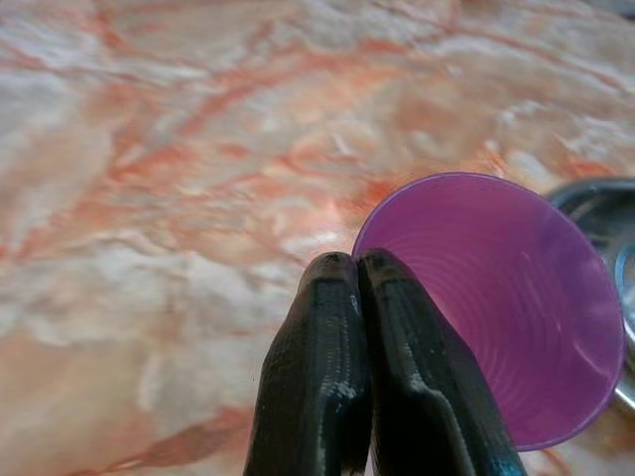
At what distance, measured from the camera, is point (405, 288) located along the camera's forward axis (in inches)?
2.90

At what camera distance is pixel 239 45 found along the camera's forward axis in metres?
0.464

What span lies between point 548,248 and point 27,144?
39.2 centimetres

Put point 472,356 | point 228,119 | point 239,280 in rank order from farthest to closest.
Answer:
1. point 228,119
2. point 239,280
3. point 472,356

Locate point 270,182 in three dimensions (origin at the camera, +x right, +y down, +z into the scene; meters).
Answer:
(-0.035, -0.043, 0.306)

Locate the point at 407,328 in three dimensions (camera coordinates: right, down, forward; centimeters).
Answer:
(1.5, 1.4, 6.5)

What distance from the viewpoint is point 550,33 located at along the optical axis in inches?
19.02

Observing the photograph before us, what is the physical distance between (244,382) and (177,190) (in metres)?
0.160

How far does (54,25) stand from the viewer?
1.658ft

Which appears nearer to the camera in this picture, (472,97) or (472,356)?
(472,356)

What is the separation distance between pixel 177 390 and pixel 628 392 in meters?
0.225

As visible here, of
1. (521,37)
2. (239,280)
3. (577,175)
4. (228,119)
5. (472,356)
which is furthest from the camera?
(521,37)

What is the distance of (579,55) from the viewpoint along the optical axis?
1.456 ft

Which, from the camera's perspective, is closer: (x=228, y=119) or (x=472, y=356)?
(x=472, y=356)

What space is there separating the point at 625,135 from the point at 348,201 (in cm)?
25.3

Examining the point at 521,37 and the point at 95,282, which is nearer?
the point at 95,282

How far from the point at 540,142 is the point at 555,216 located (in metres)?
0.253

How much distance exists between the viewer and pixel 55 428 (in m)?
0.191

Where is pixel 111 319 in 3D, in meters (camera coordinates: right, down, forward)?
(-0.116, 0.045, 0.229)

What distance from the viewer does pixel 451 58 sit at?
1.451 feet

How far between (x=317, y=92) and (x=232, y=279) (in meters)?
0.230

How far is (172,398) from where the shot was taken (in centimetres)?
20.0

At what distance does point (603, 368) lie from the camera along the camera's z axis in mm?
107
